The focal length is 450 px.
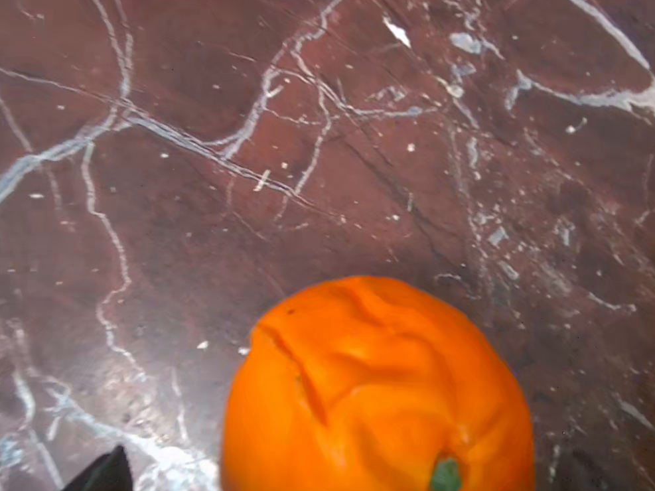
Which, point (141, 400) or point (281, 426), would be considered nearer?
point (281, 426)

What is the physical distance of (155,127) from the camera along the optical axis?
0.599 feet

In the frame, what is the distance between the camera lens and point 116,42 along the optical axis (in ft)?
0.630

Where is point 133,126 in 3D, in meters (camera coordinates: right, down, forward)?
(-0.079, -0.046, 0.184)

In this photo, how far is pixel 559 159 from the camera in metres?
0.164

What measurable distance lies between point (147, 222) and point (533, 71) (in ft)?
0.526

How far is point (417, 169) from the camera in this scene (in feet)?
0.553

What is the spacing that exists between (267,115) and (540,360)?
5.18 inches

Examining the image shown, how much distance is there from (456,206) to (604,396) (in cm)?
7.6

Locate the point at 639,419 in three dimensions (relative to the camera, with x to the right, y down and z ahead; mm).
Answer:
(102, 53, 146)

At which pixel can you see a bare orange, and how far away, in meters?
(377,449), 0.086 meters

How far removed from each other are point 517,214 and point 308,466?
11.5 cm

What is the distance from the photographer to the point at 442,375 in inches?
3.73

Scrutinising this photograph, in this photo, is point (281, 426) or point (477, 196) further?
point (477, 196)

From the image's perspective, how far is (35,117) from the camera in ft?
0.621

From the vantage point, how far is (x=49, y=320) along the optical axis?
172 mm

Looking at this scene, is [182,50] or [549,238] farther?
[182,50]

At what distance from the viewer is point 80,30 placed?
0.195 m
